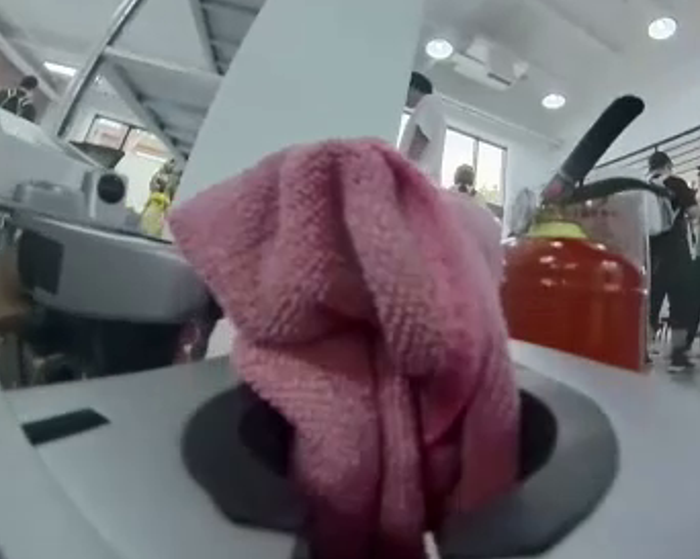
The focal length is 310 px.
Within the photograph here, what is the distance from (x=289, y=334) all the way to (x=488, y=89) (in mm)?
7263

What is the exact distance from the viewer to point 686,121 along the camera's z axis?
9.206 ft

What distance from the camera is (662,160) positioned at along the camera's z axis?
4.730ft

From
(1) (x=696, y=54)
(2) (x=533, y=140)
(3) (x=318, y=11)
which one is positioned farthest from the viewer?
(2) (x=533, y=140)

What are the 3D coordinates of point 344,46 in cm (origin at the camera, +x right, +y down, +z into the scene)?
(-2.6, -38.9, 43.4)

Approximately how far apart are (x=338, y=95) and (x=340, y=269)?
0.421 metres

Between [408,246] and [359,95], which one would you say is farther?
[359,95]

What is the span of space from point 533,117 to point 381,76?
763.1cm

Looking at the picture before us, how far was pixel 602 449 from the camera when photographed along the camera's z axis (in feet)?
0.405

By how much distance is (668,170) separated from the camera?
1423 mm

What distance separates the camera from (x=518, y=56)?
456.3cm

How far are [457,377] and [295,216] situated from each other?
95mm

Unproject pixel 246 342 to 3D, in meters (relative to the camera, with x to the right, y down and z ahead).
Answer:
(-0.047, 0.029, 0.147)

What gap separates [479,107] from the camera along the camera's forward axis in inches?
235.86

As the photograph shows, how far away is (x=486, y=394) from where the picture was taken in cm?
13.1

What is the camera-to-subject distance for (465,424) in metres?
0.138

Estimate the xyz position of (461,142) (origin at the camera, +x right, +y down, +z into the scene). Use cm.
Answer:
(267.0, -327.1, 665.9)

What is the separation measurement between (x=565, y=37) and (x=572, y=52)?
1.399ft

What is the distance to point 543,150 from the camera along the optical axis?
6.146m

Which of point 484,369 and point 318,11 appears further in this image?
point 318,11

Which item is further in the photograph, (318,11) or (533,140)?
(533,140)

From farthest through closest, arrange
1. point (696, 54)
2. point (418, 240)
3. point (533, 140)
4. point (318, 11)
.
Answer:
point (533, 140)
point (696, 54)
point (318, 11)
point (418, 240)

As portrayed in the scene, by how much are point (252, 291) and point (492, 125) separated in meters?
7.809
